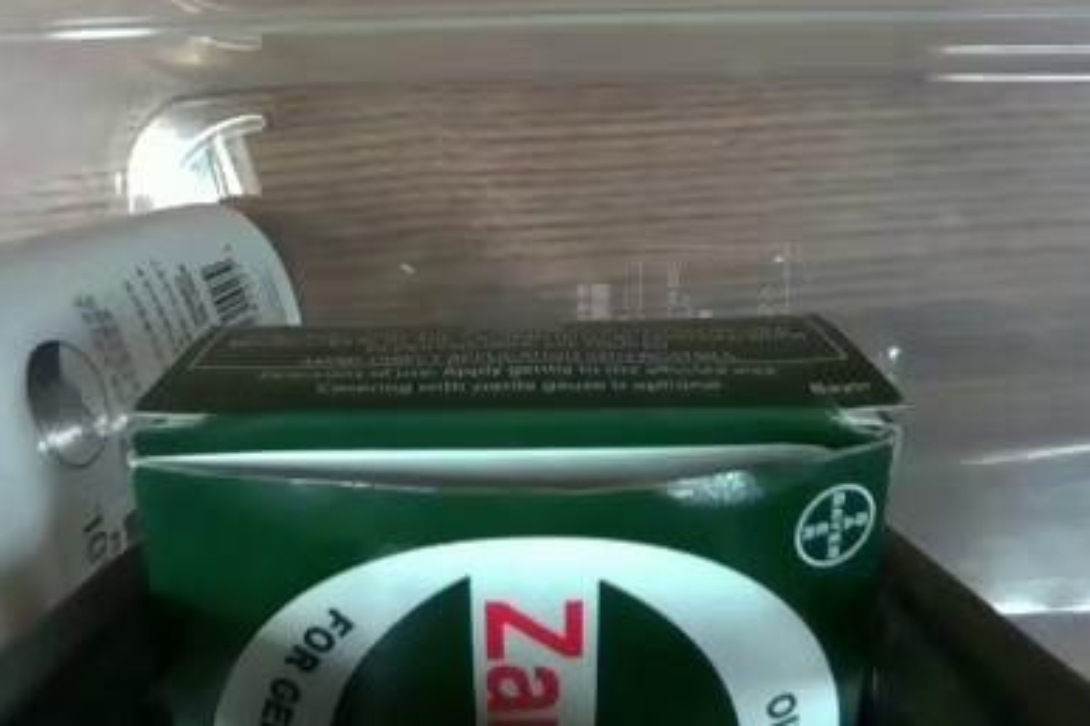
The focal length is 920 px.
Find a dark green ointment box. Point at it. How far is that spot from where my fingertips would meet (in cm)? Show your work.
Where the fingertips would meet: at (526, 553), depth ≈ 9.5 cm
Dark green ointment box: at (511, 533), depth ≈ 7.0 cm
Forward = object depth - fingertip depth = 7.0 - 9.5 = -2.5 cm
Right of the fingertips ≈ -0.1 cm
Down from the fingertips ≈ -1.1 cm
Straight-line distance = √(forward² + right² + down²) = √((-2.5)² + (-0.1)² + (-1.1)²) = 2.7 cm
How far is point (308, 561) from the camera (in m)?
0.071
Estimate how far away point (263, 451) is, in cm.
7.0
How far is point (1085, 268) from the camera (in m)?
0.180
